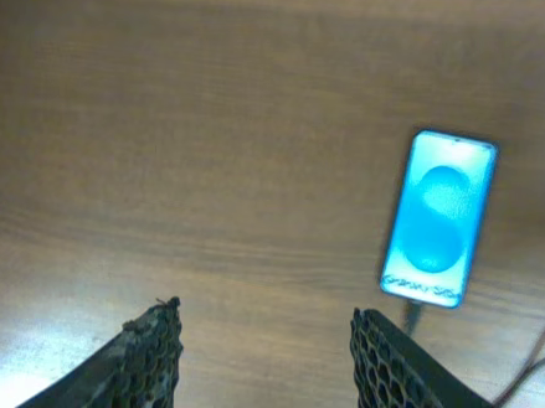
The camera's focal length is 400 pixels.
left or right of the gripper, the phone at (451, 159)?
right

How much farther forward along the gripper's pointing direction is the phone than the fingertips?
0.279 metres

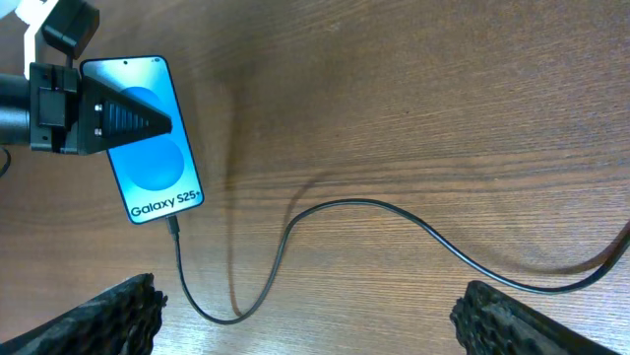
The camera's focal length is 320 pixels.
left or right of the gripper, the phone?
left

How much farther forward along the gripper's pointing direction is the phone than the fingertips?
0.215 metres

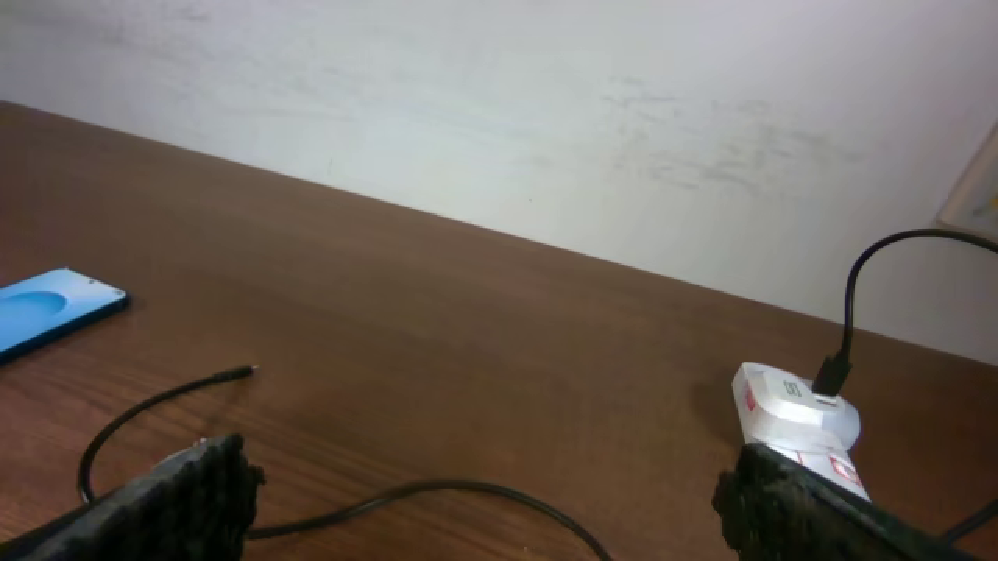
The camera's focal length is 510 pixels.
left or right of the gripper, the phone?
left

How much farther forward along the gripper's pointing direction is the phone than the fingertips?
0.255 metres

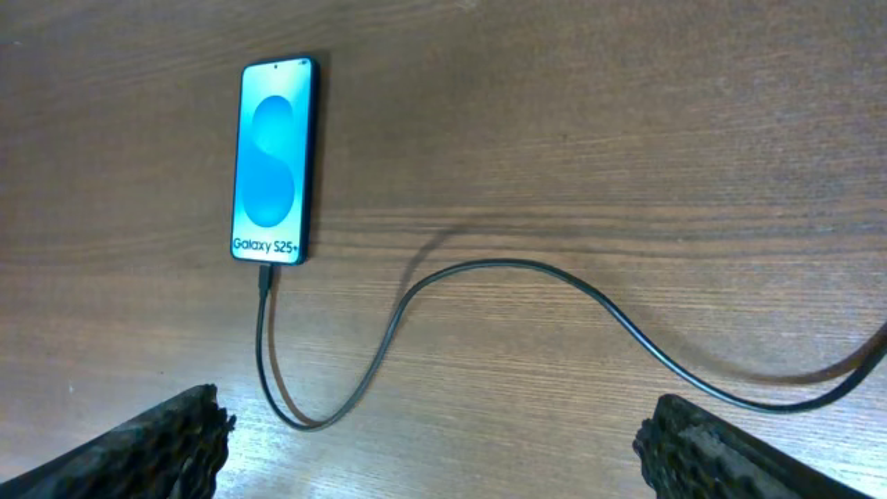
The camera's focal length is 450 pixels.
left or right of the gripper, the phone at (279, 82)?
left

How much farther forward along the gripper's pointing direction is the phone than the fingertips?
0.300 metres

